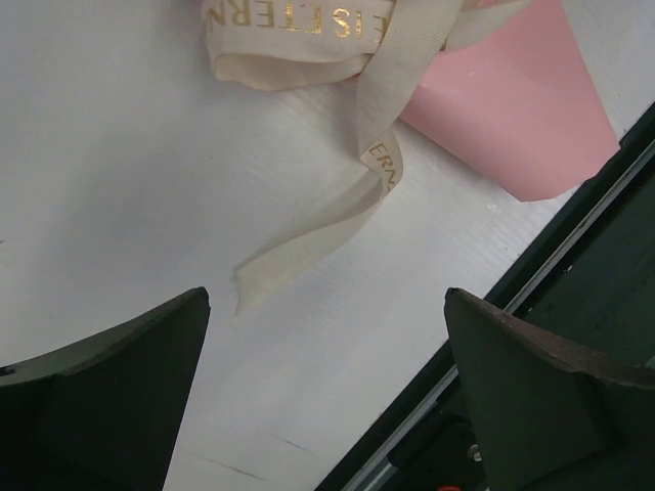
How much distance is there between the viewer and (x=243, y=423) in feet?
0.926

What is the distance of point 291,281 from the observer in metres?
0.249

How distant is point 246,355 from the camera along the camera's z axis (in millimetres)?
262

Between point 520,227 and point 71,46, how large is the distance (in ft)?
0.890

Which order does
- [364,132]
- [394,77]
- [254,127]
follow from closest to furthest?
1. [394,77]
2. [364,132]
3. [254,127]

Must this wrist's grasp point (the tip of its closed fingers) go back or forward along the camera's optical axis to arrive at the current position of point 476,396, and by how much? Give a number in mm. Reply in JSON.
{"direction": "back", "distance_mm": 32}

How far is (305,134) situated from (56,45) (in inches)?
4.81

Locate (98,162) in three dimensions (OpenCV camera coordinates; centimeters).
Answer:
(-11.9, -4.6, 20.5)

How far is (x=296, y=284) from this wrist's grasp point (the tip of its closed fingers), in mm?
103

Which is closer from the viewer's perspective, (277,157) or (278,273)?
(277,157)

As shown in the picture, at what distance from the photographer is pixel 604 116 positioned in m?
0.219

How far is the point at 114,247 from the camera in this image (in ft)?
0.729

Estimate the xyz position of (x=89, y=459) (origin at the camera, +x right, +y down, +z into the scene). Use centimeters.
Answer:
(-4.7, 4.0, 7.7)

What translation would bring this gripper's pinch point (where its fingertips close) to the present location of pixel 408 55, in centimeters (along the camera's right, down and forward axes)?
(3.3, -9.4, 0.8)

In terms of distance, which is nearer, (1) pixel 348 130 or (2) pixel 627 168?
(1) pixel 348 130

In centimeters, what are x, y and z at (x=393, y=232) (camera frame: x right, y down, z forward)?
(3.9, -1.2, 25.0)

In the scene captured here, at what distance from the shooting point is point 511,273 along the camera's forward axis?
0.914ft

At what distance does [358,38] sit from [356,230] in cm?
11.7

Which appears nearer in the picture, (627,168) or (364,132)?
(364,132)

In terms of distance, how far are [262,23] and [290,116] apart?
74 mm

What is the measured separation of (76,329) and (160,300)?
0.171 feet

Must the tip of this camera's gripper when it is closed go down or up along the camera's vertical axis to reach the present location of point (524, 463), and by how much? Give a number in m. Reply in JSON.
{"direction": "down", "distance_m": 0.030}

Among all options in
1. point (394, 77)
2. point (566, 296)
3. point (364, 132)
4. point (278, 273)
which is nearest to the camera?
point (394, 77)

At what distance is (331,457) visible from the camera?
309 mm

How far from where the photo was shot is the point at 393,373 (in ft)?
0.952

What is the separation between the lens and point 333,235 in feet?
0.796

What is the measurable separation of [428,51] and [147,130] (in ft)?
0.462
